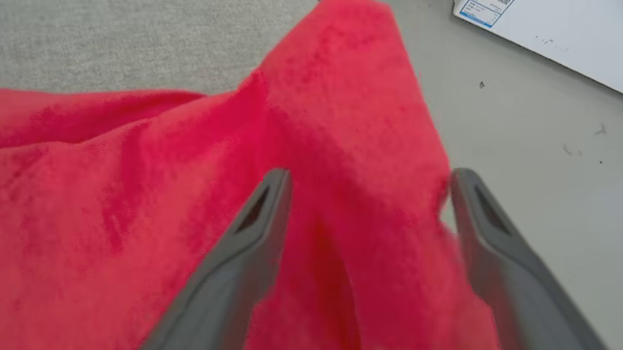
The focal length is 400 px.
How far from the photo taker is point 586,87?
82.8 centimetres

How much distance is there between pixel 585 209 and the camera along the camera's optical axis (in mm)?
697

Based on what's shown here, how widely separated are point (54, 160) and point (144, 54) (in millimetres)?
59

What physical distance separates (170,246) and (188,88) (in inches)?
2.67

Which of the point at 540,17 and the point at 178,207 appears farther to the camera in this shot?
the point at 540,17

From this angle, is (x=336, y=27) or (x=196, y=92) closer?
(x=336, y=27)

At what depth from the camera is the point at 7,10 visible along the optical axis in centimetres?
16.4

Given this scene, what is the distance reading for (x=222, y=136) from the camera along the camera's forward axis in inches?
5.64

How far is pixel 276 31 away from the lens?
193mm

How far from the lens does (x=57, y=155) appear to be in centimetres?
13.4

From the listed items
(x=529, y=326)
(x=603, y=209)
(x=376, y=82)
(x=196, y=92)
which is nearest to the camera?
(x=529, y=326)

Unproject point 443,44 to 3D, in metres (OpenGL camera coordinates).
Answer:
(0.277, 0.278, -0.802)

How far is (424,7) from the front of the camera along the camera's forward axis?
0.823 m

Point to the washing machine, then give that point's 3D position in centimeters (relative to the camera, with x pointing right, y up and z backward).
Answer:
(579, 32), at (52.0, 27.8, -69.6)

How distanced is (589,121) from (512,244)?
3.042 ft

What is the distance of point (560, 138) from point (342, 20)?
82.6cm

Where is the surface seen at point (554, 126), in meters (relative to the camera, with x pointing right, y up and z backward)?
(0.512, 0.103, -0.776)

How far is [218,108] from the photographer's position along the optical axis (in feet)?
0.468
